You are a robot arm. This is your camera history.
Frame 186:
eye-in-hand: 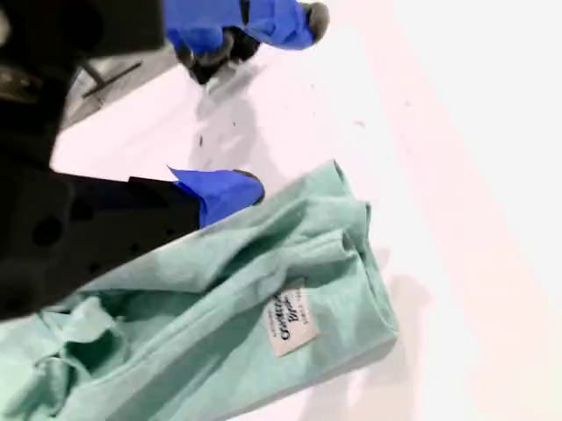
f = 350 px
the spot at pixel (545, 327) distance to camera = 8.4 cm
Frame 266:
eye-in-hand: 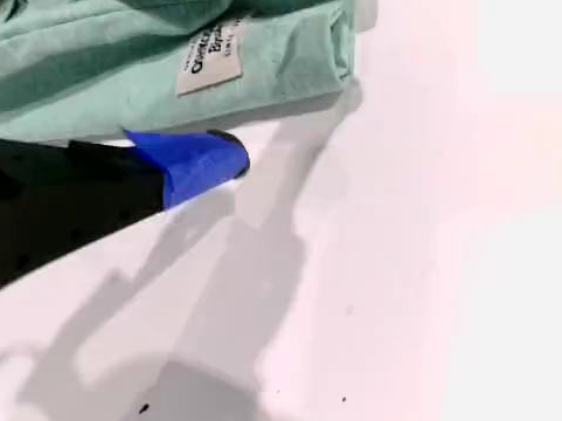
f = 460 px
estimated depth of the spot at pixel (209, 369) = 9.4 cm
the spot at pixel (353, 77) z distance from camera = 9.4 cm
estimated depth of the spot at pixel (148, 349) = 10.3 cm
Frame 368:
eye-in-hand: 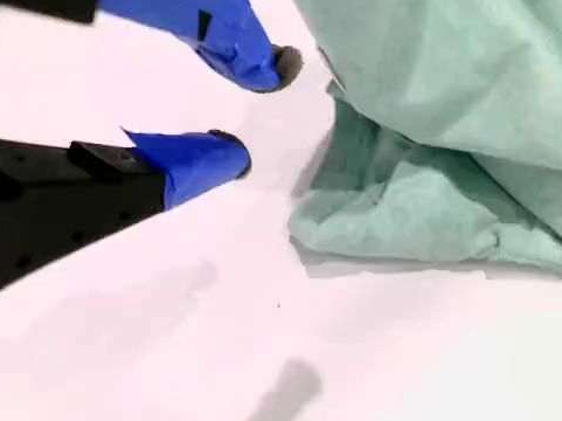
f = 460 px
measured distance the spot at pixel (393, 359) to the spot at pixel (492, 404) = 2.9 cm
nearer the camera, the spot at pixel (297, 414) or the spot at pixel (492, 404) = the spot at pixel (492, 404)
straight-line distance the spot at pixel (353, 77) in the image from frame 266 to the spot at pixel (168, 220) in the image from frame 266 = 5.3 cm
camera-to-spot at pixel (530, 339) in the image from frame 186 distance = 8.5 cm
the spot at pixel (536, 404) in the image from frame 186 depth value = 7.9 cm
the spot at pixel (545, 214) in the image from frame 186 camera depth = 9.4 cm
